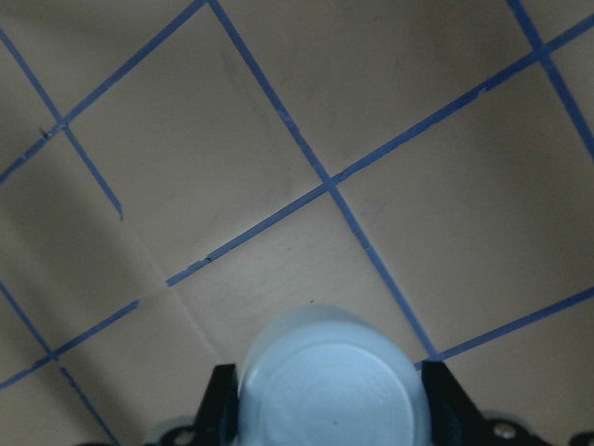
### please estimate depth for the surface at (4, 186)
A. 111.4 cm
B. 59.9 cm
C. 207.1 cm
B. 59.9 cm

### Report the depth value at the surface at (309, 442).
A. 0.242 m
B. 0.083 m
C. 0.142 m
C. 0.142 m

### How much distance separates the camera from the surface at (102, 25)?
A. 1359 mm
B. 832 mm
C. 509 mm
C. 509 mm

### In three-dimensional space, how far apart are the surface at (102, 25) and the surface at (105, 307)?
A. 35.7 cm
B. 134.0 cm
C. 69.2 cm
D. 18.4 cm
A. 35.7 cm

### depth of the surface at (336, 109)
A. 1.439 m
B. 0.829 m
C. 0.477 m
C. 0.477 m

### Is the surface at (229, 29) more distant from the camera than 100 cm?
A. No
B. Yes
A. No

